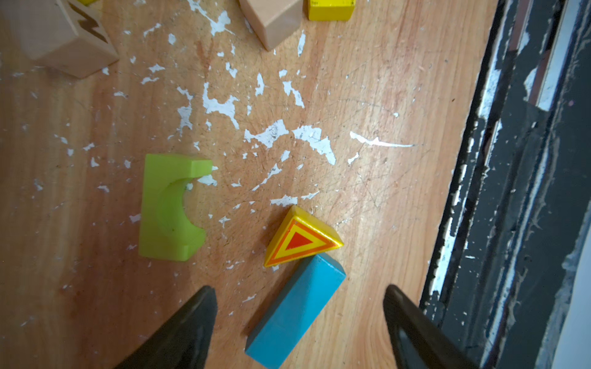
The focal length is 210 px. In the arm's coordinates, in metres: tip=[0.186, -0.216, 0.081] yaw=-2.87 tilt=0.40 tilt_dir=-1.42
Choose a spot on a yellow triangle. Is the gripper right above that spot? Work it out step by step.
Yellow triangle: pixel (302, 239)
Where the gripper would land: (295, 257)
Gap right in the image ≈ 0.004 m
Gap up in the image ≈ 0.011 m
Image right, in the arm's axes = (cos(yaw), sin(yaw)) = (cos(-2.87), sin(-2.87)) = (-0.963, -0.268)
Image up, in the arm's axes = (-sin(yaw), cos(yaw)) = (0.268, -0.963)
Move = gap right × image right + gap up × image up = 0.004 × (-0.963, -0.268) + 0.011 × (0.268, -0.963) = (-0.001, -0.012) m
New position = tip + move = (0.186, -0.216) + (-0.001, -0.012) = (0.185, -0.228) m
Distance to move = √((-0.001)² + (-0.012)²) = 0.012 m
Lined up (within 0.02 m)? 0.012 < 0.02, so yes
